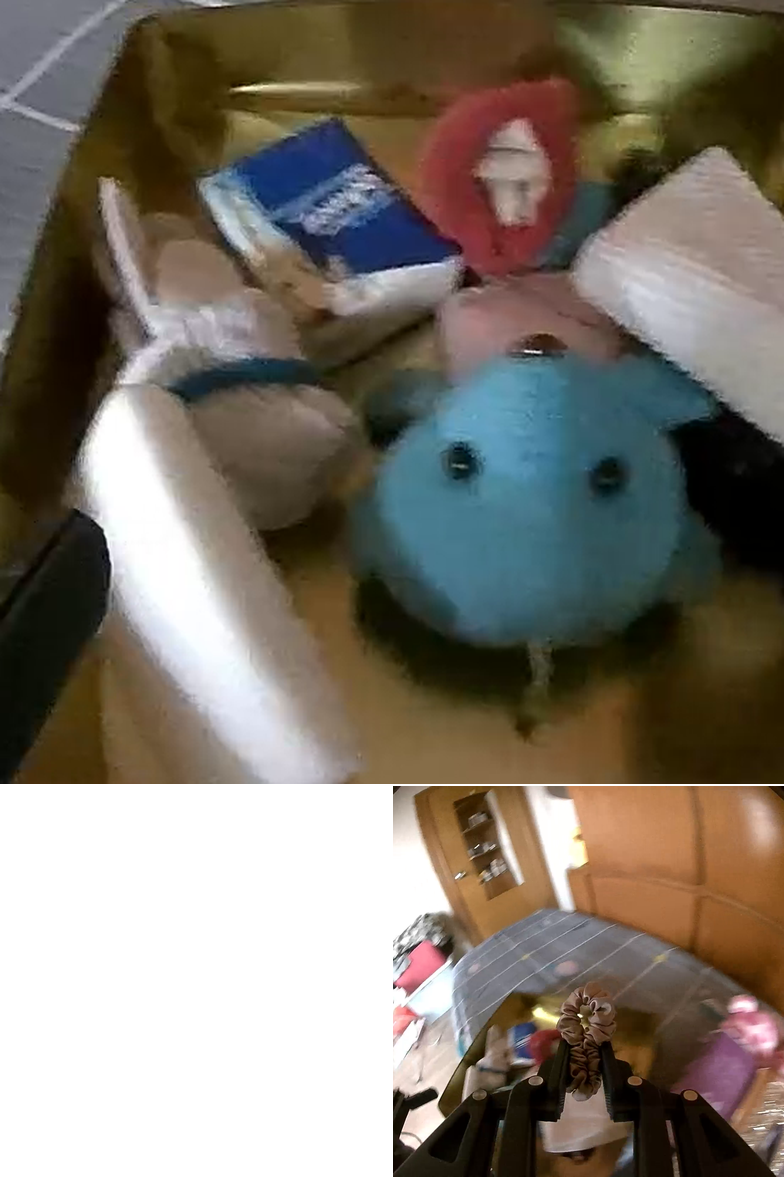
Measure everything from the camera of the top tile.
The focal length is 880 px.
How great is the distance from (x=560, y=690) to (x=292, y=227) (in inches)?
6.07

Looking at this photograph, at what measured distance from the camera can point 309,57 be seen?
1.063 ft

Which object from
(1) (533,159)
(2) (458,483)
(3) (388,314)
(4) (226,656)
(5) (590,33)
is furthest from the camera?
(5) (590,33)

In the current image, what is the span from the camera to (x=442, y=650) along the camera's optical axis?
0.222m

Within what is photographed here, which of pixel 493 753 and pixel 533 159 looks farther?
pixel 533 159

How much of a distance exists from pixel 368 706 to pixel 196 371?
0.309 feet

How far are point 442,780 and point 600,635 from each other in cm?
5.5

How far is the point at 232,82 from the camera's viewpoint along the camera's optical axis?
0.329 m

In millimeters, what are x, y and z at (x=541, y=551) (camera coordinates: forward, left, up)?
(184, -31, -35)

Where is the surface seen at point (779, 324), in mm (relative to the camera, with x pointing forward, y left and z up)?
(197, -93, 14)

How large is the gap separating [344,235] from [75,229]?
82 mm

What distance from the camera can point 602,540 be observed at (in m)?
0.186

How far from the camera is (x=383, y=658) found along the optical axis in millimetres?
220

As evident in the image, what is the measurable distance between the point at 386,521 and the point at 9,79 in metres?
0.295

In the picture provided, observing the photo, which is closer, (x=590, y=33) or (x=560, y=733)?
(x=560, y=733)

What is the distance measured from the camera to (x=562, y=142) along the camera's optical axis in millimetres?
234

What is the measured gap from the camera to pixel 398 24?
1.028 feet

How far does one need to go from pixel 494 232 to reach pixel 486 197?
0.010m

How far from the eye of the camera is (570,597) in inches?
7.27

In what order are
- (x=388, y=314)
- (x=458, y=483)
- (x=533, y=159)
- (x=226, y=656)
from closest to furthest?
(x=226, y=656), (x=458, y=483), (x=533, y=159), (x=388, y=314)

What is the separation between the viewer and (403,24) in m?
0.313

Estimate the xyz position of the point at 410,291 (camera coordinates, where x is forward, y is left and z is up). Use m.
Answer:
(0.257, -0.006, 0.029)

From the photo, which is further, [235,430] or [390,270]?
[390,270]
